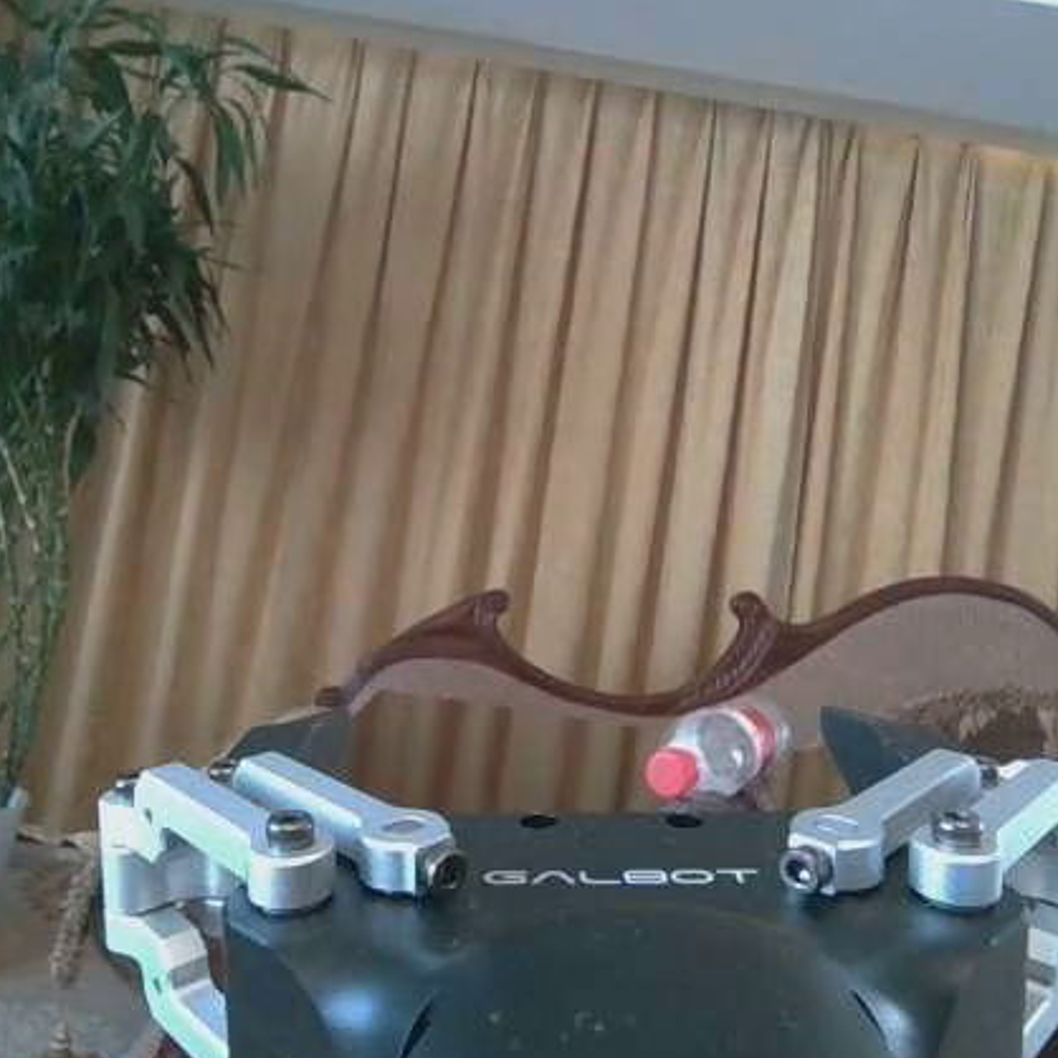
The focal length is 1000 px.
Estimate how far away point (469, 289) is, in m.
2.765
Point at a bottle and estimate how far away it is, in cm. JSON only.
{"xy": [720, 750], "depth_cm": 71.9}
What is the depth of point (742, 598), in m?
2.214
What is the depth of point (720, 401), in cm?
274.4
